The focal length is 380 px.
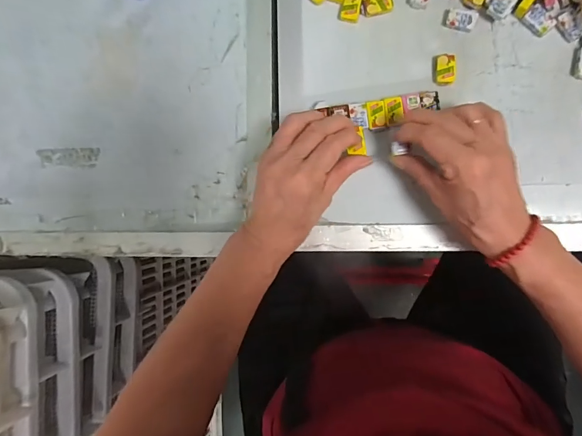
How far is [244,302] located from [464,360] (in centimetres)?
20.9

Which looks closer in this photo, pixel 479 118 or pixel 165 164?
pixel 479 118

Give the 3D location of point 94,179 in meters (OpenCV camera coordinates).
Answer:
(-0.202, -0.042, 0.415)

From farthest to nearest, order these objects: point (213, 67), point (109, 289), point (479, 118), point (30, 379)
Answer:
1. point (109, 289)
2. point (30, 379)
3. point (213, 67)
4. point (479, 118)

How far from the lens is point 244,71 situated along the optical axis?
0.381 meters

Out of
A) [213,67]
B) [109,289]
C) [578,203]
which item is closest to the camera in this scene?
[578,203]

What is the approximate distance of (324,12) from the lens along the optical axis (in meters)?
0.358

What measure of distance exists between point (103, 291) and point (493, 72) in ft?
1.813

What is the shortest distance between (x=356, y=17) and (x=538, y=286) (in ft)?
0.917

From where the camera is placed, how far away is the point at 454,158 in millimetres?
263

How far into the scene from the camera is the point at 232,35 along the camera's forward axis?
38.2 centimetres

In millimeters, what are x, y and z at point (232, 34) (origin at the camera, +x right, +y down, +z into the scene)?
(-58, -188, 382)

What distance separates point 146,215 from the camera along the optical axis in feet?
1.330

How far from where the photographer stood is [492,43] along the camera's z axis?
0.332 meters

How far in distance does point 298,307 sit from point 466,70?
1.207 ft

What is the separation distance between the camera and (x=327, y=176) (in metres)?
0.305

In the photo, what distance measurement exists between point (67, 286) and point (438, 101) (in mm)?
482

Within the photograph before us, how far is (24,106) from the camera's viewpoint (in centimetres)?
43.4

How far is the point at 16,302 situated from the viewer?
0.439 metres

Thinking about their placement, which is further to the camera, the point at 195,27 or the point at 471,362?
the point at 195,27

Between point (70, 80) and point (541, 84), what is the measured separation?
0.478 m

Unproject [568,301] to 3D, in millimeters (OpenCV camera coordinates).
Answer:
(193, 58, 256)

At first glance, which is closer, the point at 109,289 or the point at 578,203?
the point at 578,203
